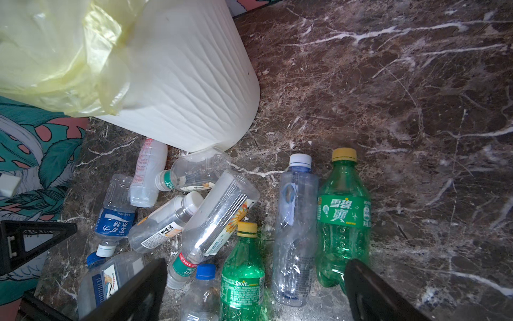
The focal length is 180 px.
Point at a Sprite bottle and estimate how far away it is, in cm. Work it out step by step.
Pixel: (242, 280)
Endpoints: (222, 270), (264, 272)
Apparent size = sqrt((264 - 222)**2 + (272 - 270)**2) = 42 px
True size ~ 5.9 cm
Depth = focal length * true size / apparent size = 180 * 5.9 / 42 = 25.3 cm
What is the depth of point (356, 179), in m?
0.225
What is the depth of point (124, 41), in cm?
13.5
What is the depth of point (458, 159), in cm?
22.6
